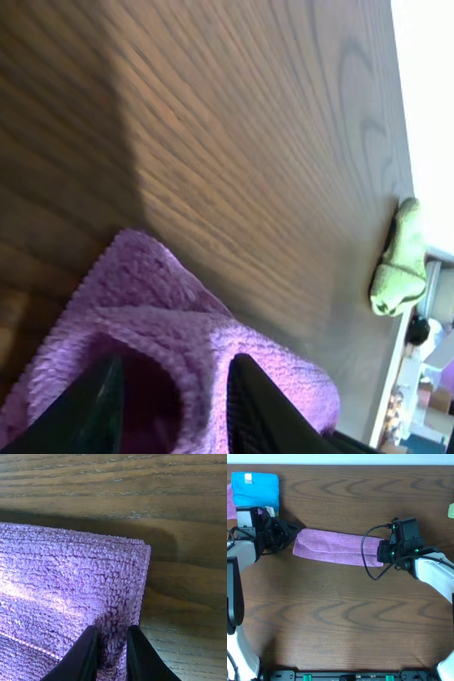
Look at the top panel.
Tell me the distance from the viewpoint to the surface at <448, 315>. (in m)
About 1.296 metres.

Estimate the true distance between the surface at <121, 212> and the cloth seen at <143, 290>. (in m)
About 0.028 metres.

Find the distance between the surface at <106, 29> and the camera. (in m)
About 0.109 metres.

